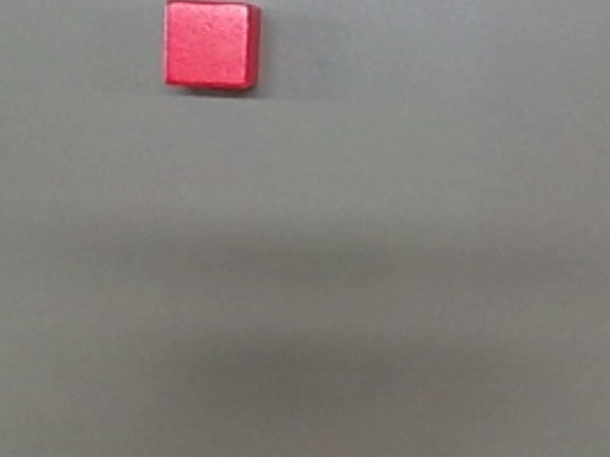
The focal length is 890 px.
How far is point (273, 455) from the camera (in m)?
0.60
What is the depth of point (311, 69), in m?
0.56
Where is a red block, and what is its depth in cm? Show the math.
Pixel: (211, 37)
Endpoints: (165, 45), (257, 45)
Apparent size = 257 - 165 = 92 px
Actual size ≈ 5.2 cm
Depth = focal length × actual size / apparent size = 890 × 5.2 / 92 = 50.3 cm
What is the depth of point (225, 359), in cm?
58.5
